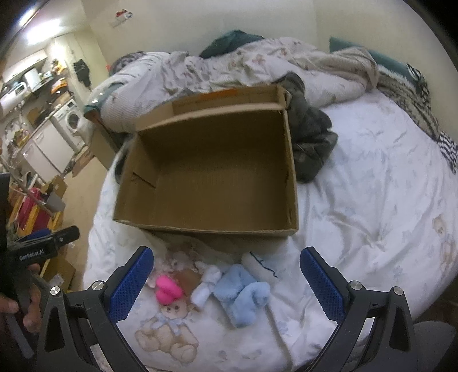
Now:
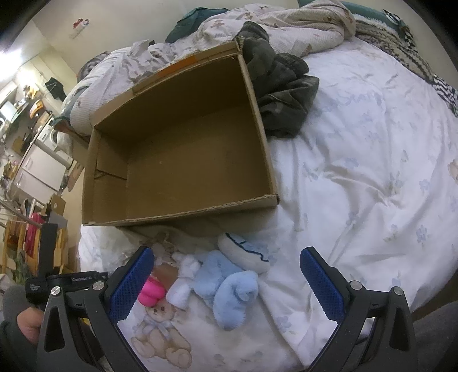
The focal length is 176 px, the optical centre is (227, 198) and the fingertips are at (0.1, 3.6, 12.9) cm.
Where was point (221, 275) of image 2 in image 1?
[241, 283]
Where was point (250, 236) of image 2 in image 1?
[265, 257]
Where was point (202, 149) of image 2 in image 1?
[233, 180]
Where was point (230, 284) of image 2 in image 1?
[251, 289]
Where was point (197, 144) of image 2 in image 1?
[229, 174]
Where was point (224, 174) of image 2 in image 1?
[250, 205]
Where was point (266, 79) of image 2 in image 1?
[296, 130]
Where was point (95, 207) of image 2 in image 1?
[125, 207]
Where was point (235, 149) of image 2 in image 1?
[262, 185]
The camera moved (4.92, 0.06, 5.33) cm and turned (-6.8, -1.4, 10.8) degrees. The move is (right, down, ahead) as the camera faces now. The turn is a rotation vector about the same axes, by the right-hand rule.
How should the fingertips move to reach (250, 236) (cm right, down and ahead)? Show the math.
Match in image 1: (265, 257)
Lens distortion: too large to triangulate
Estimated depth ≈ 21.5 cm
Right of the camera ≈ 2.8 cm
Down from the camera ≈ 4.8 cm
Offset = (right, down, depth) − fingertips = (2.8, 4.8, 21.5) − (0.1, 3.6, 12.9) = (2.7, 1.2, 8.6) cm
If I closed now, would that point be between the fingertips? no
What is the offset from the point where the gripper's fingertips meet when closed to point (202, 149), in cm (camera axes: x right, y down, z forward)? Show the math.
Match in image 1: (233, 180)
Lens distortion: small
Corrected for the turn = (233, 180) rotated by (6.8, 1.4, -10.8) degrees = (232, 157)
Parallax in x = 232 − 202 = 30 px
Pixels from centre = 232 − 227 = 5 px
Depth = (focal length × move right − pixels from centre × move ahead) ÷ parallax = (176 × 4.92 − 5 × 5.33) ÷ 30 = (865.92 − 26.65) ÷ 30 = 839.27 ÷ 30 = 28.0 cm
Right of the camera ≈ -4.1 cm
Down from the camera ≈ -8.0 cm
Offset = (right, down, depth) − fingertips = (-4.1, -8.0, 28.0) − (0.1, 3.6, 12.9) = (-4.2, -11.6, 15.1) cm
If I closed now, would that point be between the fingertips? no
